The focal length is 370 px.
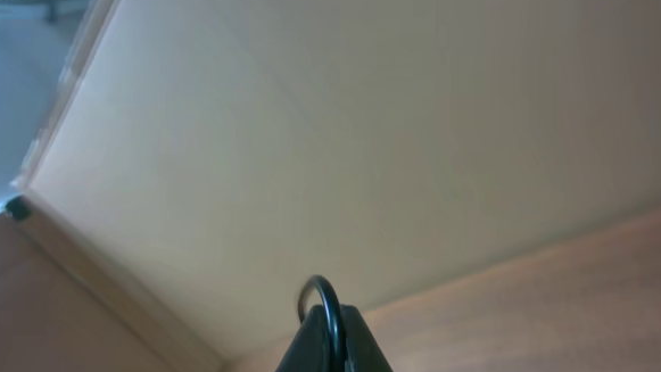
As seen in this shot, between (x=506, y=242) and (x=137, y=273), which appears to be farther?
(x=137, y=273)

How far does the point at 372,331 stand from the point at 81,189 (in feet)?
2.617

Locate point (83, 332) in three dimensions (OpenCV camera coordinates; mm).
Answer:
(-646, 384, 965)

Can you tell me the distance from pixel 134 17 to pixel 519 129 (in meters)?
0.640

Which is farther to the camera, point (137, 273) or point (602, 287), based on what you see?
point (137, 273)

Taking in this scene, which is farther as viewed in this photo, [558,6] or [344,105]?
[344,105]

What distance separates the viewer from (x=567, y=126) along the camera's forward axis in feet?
1.568

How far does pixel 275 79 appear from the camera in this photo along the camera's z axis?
593 mm

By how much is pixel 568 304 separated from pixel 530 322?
0.051 m

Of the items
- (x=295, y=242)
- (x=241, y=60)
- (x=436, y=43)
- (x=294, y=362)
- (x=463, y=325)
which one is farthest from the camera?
(x=295, y=242)

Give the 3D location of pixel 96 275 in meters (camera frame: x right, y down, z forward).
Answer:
(-0.662, 0.254, 1.043)

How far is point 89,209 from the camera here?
38.40 inches

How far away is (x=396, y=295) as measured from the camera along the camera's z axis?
2.453 feet

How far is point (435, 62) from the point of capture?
496 mm

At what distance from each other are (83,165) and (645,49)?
3.504ft

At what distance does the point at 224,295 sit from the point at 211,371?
12.69 inches

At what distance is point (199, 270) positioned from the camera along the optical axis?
3.091ft

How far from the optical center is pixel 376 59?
0.523 meters

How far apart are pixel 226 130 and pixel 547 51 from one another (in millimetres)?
518

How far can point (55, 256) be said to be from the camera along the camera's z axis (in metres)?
1.007

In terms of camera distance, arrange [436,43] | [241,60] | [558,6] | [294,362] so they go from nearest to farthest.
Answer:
[294,362] < [558,6] < [436,43] < [241,60]

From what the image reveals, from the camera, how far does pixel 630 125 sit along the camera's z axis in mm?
451

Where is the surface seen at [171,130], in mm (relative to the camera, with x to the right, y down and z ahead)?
(-314, -110, 730)
